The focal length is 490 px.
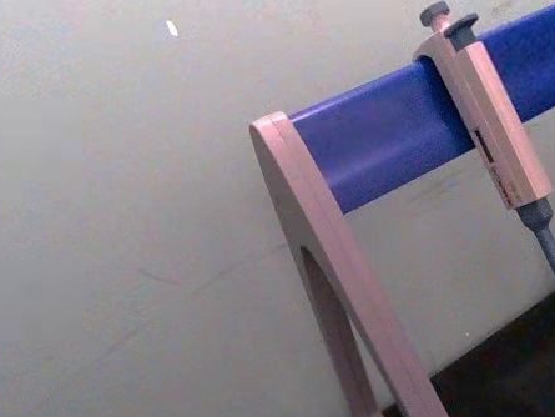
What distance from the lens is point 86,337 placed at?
1.306 ft

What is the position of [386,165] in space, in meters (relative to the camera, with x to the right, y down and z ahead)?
(0.065, -0.026, 0.291)

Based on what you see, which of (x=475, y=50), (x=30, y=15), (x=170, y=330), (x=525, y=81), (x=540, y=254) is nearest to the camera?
(x=475, y=50)

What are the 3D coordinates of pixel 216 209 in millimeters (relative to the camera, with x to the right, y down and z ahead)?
(-50, 1, 413)

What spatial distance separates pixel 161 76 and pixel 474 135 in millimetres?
238

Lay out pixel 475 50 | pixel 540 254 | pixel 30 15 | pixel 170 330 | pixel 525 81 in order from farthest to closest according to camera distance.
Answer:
1. pixel 540 254
2. pixel 170 330
3. pixel 30 15
4. pixel 525 81
5. pixel 475 50

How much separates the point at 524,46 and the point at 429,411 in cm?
23.4

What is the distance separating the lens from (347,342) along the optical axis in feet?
1.22

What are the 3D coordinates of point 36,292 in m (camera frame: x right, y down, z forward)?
(-0.181, 0.064, 0.386)

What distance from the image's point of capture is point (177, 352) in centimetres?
41.6

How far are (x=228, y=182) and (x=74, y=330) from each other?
168 millimetres

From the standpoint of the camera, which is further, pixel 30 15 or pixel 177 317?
pixel 177 317

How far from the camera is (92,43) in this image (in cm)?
37.9

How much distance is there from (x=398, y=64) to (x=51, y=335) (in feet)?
1.21

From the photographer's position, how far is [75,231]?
1.273ft

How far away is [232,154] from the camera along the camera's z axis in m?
0.41

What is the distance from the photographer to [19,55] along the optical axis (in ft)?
1.21

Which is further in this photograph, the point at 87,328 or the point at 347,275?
the point at 87,328

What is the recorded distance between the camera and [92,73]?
0.38m

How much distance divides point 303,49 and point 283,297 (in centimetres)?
21.4

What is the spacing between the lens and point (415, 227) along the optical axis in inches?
17.88

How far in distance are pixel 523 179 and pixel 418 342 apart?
0.24 meters

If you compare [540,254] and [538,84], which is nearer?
[538,84]
